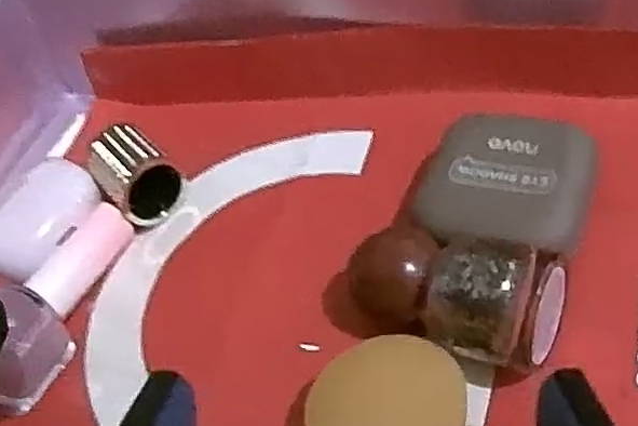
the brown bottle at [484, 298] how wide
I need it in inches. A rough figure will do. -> About 1 inch
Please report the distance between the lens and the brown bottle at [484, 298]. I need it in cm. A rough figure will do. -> About 15 centimeters
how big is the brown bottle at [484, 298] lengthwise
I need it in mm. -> About 56 millimeters
